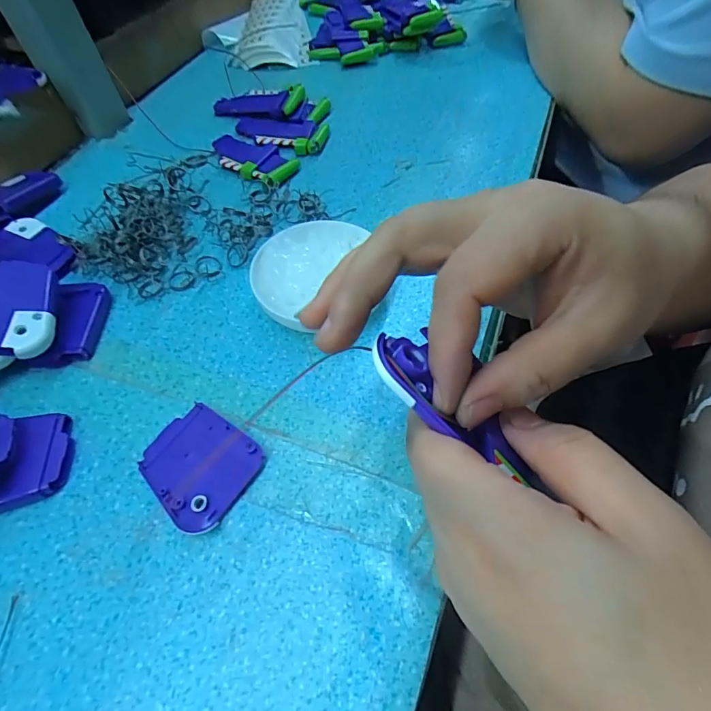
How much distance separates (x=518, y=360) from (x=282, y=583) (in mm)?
149

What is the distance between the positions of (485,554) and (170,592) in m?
0.16

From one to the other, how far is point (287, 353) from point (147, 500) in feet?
0.37

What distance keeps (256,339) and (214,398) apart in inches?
1.85

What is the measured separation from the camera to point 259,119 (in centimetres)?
41.3

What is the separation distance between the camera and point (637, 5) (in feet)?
1.14

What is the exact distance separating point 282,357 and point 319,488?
87 mm

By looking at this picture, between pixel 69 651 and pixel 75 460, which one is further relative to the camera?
pixel 75 460

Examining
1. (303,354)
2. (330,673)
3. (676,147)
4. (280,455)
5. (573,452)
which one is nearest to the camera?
(573,452)

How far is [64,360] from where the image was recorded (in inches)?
10.38

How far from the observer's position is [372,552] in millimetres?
203

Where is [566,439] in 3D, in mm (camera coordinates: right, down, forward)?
(65, 26, 131)

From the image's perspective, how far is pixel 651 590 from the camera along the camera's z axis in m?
0.09

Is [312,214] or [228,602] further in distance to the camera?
[312,214]

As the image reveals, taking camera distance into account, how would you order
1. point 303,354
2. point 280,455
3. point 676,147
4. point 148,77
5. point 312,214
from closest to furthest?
point 280,455 → point 303,354 → point 312,214 → point 676,147 → point 148,77

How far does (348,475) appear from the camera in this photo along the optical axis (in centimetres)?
22.3

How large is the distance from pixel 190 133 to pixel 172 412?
0.30m

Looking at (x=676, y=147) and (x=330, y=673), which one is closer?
(x=330, y=673)

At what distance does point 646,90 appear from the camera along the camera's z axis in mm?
348

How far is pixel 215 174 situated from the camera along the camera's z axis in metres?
0.37

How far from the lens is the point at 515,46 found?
19.80 inches

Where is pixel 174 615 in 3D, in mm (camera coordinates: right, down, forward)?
(-82, 118, 191)

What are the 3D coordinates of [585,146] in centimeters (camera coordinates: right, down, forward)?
(25.6, -23.3, 47.0)
